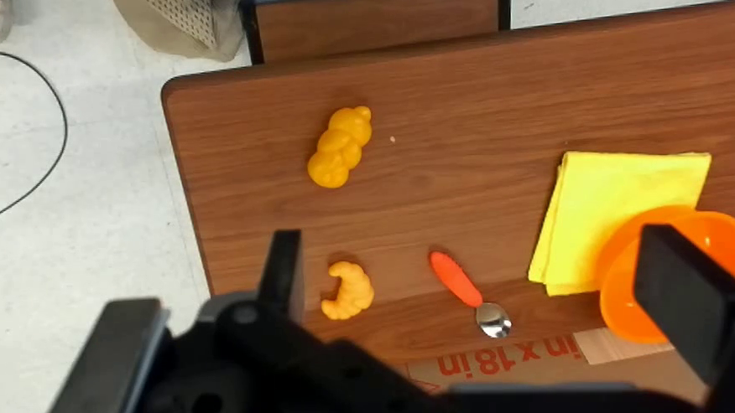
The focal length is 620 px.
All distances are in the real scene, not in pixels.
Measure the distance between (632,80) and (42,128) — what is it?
118.1cm

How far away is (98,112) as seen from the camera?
4.254ft

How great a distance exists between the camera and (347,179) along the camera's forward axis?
58.8 centimetres

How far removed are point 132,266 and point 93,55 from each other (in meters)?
0.516

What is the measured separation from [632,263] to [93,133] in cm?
111.2

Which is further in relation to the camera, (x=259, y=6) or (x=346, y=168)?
(x=259, y=6)

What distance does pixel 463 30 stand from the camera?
1.188m

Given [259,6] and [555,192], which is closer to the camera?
[555,192]

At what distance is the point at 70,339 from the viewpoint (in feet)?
5.142

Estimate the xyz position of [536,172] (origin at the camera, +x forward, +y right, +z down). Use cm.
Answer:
(61.2, 16.9, -3.5)

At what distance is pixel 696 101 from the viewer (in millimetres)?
598

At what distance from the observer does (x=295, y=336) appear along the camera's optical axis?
0.108 metres

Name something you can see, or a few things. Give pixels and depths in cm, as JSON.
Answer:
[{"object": "braided toy loaf", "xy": [340, 147], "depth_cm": 54.0}, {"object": "yellow cloth", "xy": [607, 214], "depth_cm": 64.1}, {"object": "toy croissant", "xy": [358, 291], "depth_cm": 63.1}, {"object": "orange-handled spoon", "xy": [464, 288], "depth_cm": 65.4}, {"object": "floor", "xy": [107, 172], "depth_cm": 136.4}]

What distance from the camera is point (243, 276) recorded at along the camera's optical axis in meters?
0.623

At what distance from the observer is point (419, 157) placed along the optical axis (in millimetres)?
586

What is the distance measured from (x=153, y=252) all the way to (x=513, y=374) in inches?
41.01

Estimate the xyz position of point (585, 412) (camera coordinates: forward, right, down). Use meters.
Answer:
(0.093, 0.033, 0.031)

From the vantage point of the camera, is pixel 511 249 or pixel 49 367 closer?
pixel 511 249
